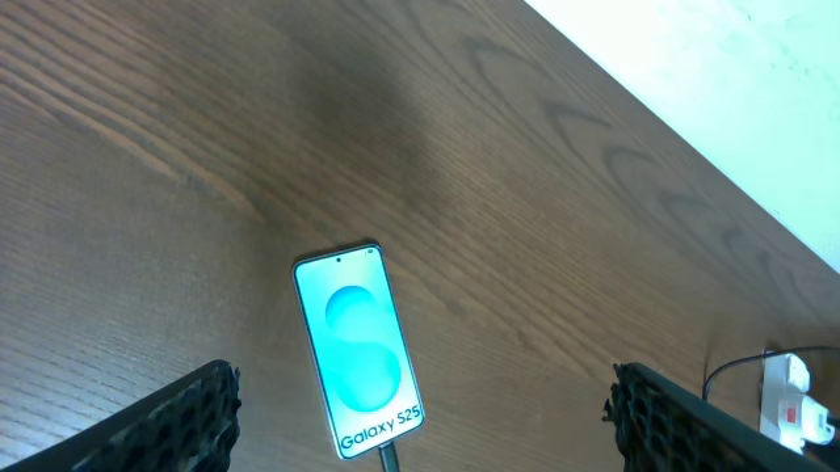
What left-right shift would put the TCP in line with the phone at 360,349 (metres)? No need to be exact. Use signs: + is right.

-0.05

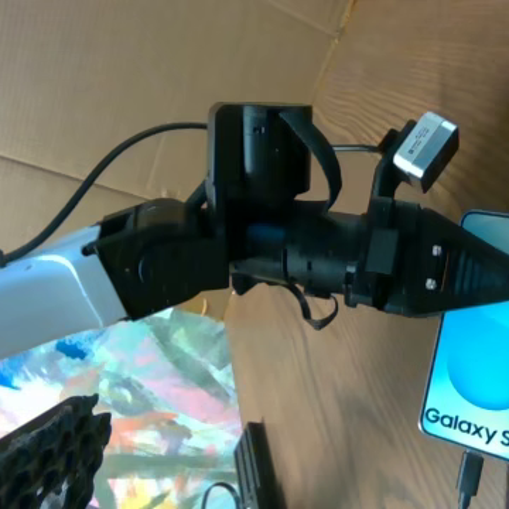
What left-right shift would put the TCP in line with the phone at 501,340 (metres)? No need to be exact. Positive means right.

+0.12

